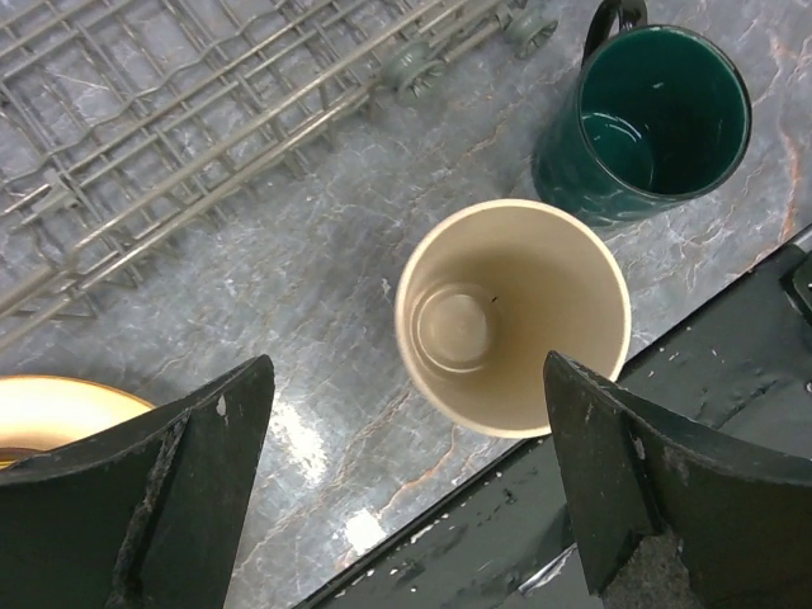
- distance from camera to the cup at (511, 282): 27.0 cm.
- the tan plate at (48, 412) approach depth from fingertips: 4.6 cm.
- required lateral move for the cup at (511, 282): Right.
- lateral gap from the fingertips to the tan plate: Left 19.7 cm.
